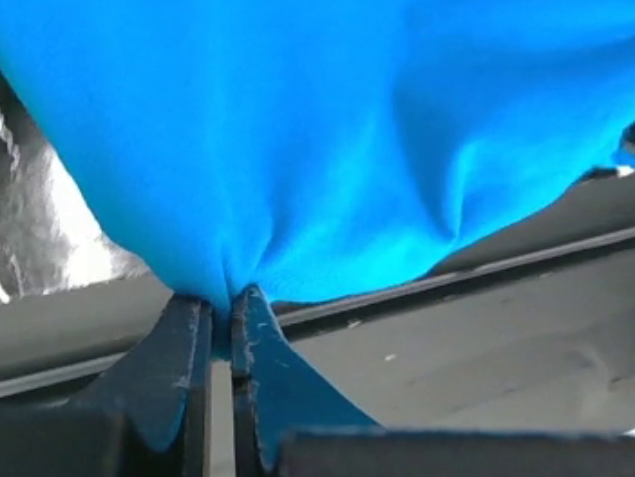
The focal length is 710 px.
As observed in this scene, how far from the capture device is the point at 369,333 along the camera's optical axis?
315 mm

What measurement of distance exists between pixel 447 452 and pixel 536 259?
13.43 inches

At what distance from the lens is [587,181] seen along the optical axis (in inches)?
14.06

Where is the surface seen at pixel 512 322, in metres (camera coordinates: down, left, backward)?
(0.041, -0.094, -0.359)

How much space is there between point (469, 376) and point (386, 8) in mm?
205

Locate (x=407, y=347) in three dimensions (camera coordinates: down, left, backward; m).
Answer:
(0.049, -0.040, -0.329)

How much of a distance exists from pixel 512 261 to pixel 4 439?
1.113ft

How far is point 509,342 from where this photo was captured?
1.187 feet

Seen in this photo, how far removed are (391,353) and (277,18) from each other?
0.584 ft

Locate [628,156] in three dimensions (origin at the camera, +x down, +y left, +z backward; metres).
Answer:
(-0.022, -0.082, -0.197)

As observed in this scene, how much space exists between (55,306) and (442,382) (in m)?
0.19

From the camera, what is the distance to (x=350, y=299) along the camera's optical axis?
314mm

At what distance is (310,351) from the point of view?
105 mm

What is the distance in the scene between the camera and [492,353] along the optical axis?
1.175 ft

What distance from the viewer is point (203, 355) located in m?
0.10

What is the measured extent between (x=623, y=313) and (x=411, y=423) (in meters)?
0.35

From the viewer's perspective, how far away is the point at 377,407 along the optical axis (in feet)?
0.28

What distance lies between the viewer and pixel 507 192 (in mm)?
190
